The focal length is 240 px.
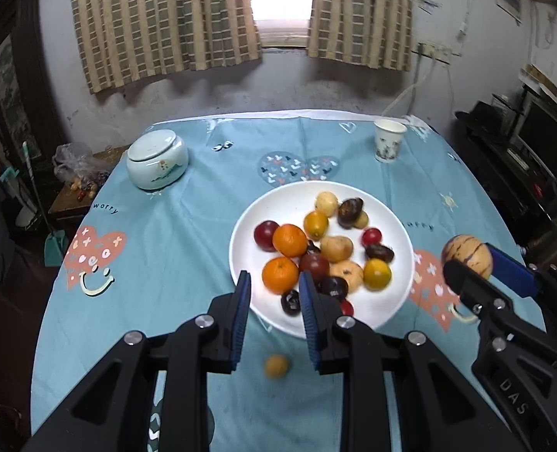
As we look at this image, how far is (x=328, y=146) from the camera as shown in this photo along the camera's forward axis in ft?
1.664

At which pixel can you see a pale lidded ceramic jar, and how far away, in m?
(157, 160), 0.390 m

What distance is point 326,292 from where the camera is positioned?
0.826 ft

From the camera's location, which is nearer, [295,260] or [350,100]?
[295,260]

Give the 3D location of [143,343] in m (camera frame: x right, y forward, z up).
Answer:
(-0.045, 0.064, -0.040)

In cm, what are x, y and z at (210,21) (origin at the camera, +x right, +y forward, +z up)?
(-26.1, 63.4, 78.7)

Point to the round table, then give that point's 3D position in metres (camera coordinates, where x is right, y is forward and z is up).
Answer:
(181, 242), at (-0.151, 0.349, -0.026)

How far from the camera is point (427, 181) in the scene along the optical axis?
0.431 m

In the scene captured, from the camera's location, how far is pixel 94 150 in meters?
1.101

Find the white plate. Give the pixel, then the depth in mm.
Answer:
[274, 211], 371 mm

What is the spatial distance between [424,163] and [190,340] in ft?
1.898

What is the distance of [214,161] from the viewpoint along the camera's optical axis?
47.8 centimetres

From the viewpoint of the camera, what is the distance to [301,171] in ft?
1.504

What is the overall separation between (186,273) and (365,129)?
1.736 ft

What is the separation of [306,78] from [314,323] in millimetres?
1106

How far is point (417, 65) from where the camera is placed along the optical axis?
801 mm

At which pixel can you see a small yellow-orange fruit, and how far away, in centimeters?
(276, 365), 23.4 centimeters

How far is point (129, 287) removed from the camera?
0.296 metres

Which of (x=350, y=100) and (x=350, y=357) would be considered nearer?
(x=350, y=357)

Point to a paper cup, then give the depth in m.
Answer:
[389,141], 0.435 m

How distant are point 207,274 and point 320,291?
0.511 ft

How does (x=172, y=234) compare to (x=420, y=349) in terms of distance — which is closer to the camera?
(x=420, y=349)
